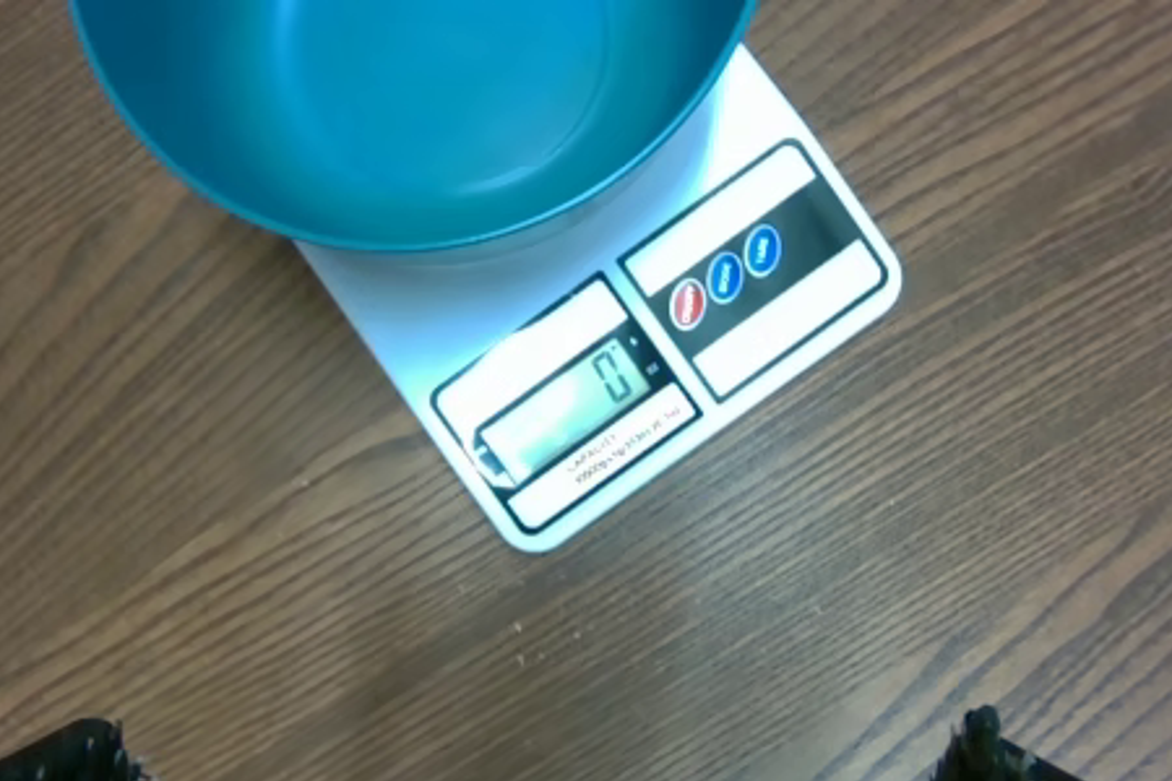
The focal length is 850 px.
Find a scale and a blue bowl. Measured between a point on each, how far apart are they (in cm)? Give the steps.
Scale: pixel (584, 339), depth: about 26.5 cm
Blue bowl: pixel (394, 126), depth: about 26.3 cm
Offset in the image plane: about 8.9 cm
Depth offset = 26.5 - 26.3 = 0.2 cm
Distance = sqrt(offset in the image plane^2 + depth offset^2) = sqrt(8.9^2 + 0.2^2) = 8.9 cm
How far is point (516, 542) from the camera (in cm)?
26.8
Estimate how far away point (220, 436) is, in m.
0.292
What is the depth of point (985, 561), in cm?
27.3
